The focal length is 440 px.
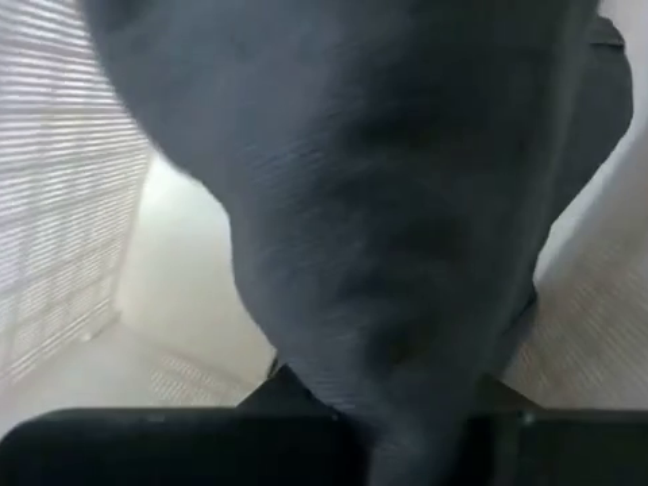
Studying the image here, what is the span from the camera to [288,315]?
0.234 feet

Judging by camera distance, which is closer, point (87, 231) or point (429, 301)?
point (429, 301)

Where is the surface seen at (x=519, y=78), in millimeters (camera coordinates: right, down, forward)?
(34, -29, 76)

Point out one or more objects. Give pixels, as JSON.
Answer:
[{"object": "charcoal garment", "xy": [409, 432]}]

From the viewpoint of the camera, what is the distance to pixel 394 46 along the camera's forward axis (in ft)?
0.22

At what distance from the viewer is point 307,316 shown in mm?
70

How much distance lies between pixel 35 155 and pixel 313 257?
0.19m

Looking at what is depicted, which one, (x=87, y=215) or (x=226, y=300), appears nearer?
(x=87, y=215)

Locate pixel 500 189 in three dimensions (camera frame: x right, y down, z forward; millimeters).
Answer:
(31, -9, 77)

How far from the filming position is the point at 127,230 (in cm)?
29.8

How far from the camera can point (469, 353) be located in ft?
0.23

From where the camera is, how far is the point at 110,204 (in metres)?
0.27

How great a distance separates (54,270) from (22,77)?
4.49 inches

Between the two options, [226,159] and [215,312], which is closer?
[226,159]

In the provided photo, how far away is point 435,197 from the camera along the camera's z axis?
0.236 feet

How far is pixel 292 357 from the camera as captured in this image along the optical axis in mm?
71

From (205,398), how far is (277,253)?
272 millimetres
